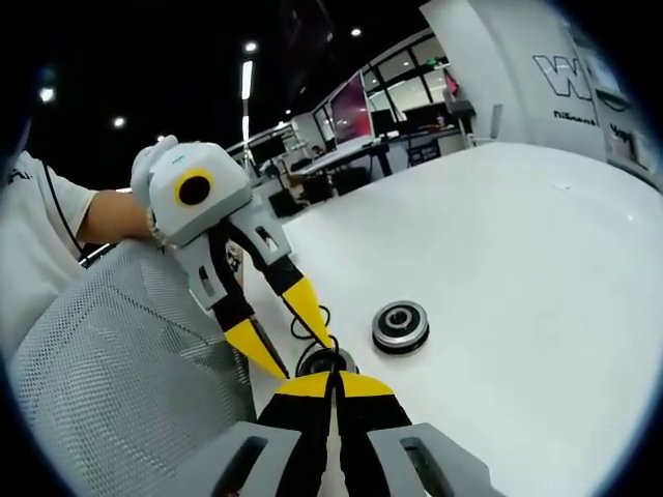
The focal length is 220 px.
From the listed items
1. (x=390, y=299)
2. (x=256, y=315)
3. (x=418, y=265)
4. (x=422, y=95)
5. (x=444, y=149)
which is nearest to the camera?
(x=390, y=299)

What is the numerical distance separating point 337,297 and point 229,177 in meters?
0.16

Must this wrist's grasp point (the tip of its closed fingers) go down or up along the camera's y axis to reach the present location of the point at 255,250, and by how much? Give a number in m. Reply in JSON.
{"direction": "up", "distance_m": 0.070}

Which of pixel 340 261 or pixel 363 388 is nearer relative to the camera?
pixel 363 388

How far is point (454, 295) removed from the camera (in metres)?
0.17

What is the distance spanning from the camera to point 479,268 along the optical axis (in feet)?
0.59

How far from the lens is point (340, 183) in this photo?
2.35 meters

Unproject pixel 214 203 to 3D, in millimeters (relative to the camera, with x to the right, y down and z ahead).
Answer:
(-85, -41, 135)

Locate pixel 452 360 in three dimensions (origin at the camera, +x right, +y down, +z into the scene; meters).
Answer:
(0.081, 0.069, 0.124)

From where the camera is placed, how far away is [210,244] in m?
0.15

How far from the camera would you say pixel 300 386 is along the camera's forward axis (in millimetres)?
85

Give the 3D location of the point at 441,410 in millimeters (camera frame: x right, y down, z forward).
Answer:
(65, 91, 99)

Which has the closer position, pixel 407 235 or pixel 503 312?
pixel 503 312

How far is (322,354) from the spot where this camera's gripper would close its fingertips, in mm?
26

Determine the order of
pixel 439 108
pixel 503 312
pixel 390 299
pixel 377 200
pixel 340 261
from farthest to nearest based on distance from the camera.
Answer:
pixel 439 108 > pixel 377 200 > pixel 340 261 > pixel 390 299 > pixel 503 312

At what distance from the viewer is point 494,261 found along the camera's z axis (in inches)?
6.93

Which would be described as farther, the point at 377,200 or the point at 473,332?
the point at 377,200

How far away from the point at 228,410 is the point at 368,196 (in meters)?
0.47

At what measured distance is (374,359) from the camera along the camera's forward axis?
0.15m

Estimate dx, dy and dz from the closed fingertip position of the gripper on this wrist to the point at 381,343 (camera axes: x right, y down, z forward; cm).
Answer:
(3.0, -0.3, 2.1)

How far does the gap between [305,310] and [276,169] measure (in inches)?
142.45

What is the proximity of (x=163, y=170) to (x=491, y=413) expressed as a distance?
257 mm

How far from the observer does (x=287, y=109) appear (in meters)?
3.79

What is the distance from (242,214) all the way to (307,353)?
0.13 m

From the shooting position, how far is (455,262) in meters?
0.20

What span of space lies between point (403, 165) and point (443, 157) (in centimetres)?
127.4

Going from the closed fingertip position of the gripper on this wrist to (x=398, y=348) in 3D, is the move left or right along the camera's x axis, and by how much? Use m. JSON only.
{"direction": "right", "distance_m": 0.040}
